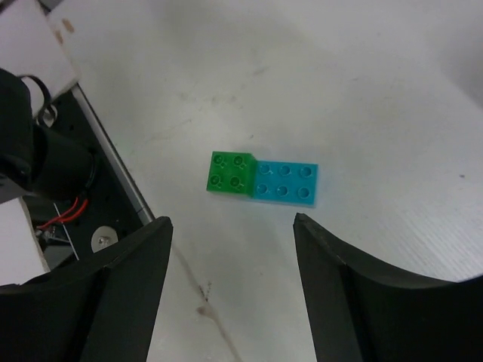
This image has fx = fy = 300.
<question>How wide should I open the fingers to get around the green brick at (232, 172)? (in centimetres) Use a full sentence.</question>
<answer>The green brick at (232, 172) is approximately 3.6 centimetres in width.</answer>
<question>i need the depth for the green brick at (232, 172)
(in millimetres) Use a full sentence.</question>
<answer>The green brick at (232, 172) lies at roughly 225 millimetres from the camera.</answer>
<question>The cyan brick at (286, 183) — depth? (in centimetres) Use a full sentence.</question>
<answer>The cyan brick at (286, 183) lies at roughly 22.8 centimetres from the camera.</answer>
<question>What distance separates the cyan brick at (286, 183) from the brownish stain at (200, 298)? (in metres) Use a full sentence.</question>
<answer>Between the cyan brick at (286, 183) and the brownish stain at (200, 298), the distance is 0.119 metres.</answer>
